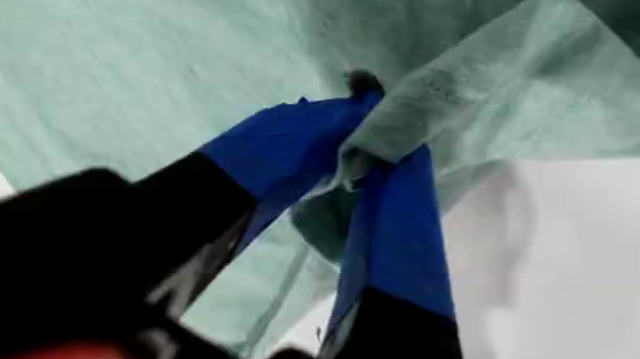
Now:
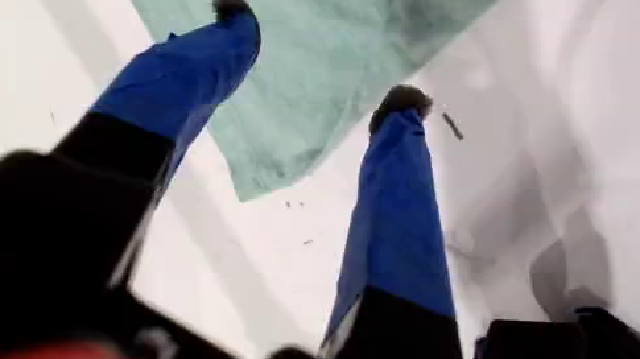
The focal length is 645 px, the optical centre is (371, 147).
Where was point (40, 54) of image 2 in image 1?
out of view
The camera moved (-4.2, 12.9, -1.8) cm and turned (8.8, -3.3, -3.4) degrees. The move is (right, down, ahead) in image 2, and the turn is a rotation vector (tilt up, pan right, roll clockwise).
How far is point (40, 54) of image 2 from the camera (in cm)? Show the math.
In image 1: out of view, so can't triangulate
Depth by eye ≈ 38.3 cm
